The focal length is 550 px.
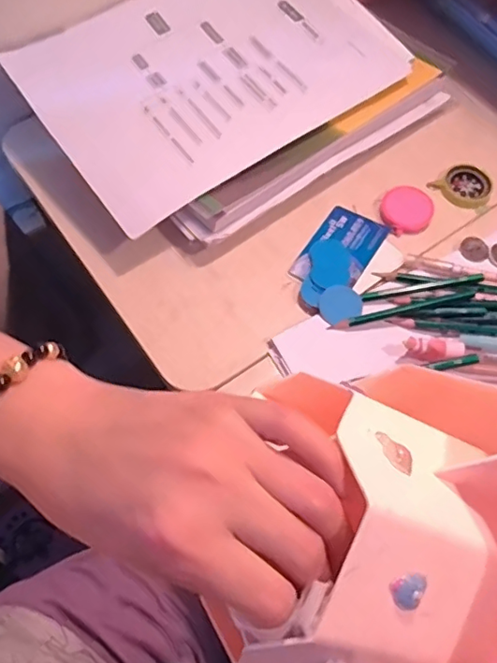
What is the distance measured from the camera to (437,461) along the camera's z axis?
22.8cm

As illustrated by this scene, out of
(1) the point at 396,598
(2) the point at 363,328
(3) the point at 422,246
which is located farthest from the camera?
(3) the point at 422,246

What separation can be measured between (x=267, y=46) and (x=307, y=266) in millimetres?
214

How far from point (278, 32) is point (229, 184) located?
0.174m

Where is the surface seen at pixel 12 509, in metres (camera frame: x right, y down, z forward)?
(-0.452, 0.341, 1.054)

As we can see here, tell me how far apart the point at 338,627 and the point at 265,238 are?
0.337 m

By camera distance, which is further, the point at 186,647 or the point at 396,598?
the point at 186,647

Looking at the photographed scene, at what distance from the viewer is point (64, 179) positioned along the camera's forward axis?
0.491 m

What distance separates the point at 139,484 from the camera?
0.186 m

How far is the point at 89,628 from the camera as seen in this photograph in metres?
0.464

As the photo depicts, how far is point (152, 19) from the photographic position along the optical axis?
19.89 inches

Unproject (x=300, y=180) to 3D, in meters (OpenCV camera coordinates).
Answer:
(0.045, -0.129, 0.471)

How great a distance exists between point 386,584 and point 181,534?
0.079m

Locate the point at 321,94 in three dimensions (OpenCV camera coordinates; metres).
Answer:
(0.064, -0.207, 0.480)

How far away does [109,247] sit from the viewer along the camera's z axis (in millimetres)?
465

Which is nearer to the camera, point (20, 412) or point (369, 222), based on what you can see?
point (20, 412)

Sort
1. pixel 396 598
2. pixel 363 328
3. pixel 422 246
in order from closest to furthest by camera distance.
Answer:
pixel 396 598, pixel 363 328, pixel 422 246

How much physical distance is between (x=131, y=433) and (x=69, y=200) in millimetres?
338

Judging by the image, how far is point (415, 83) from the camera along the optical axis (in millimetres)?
505

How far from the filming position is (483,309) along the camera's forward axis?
42.3 centimetres

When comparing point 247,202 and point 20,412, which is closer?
point 20,412

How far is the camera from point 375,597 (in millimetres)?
197

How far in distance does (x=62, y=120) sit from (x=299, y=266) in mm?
228
